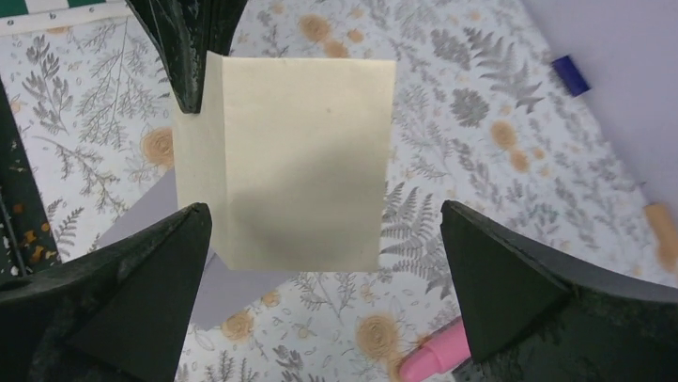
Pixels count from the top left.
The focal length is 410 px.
the grey paper envelope at x=230, y=288 left or right of hand: left
the grey paper envelope at x=230, y=288 forward distance from tips along the approach axis: 7.1 centimeters
